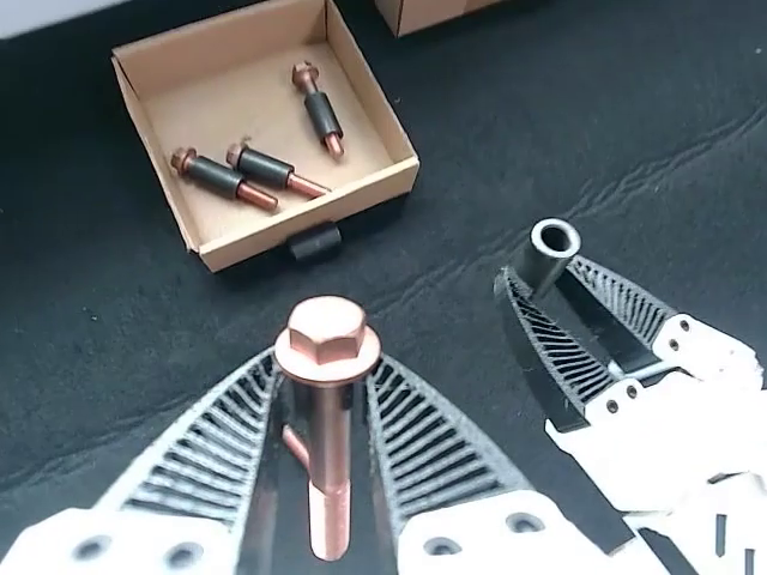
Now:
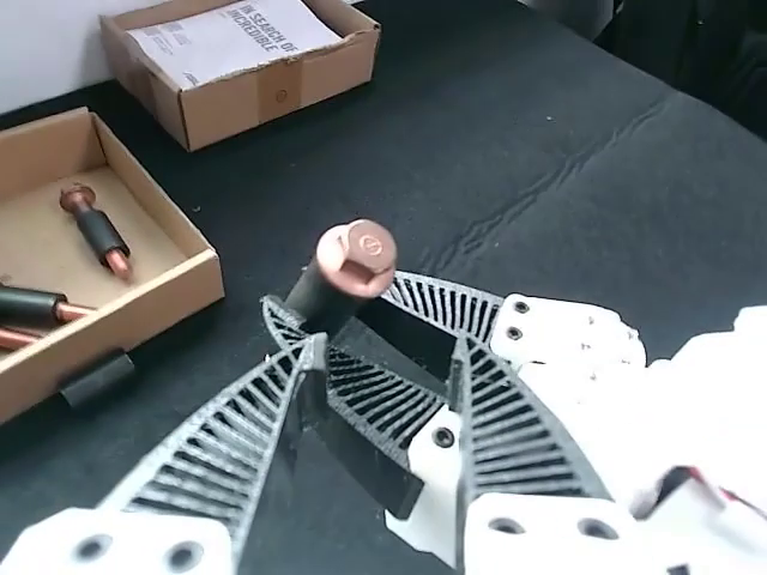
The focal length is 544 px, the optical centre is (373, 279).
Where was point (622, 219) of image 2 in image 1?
out of view
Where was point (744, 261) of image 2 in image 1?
out of view
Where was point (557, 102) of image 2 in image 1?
out of view
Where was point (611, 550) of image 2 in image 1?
on the gripper
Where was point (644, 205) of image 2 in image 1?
out of view
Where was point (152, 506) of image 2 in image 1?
on the gripper
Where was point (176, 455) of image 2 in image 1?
on the gripper
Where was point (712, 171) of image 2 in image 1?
out of view
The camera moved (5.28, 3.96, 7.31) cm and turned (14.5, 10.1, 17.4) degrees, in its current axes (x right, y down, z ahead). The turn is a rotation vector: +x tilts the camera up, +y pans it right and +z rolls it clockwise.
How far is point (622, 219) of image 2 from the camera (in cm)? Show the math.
Match in image 1: out of view, so can't triangulate
Estimated depth ≈ 43.5 cm
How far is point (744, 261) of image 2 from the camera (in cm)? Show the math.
Match in image 1: out of view, so can't triangulate
Estimated depth ≈ 42.3 cm
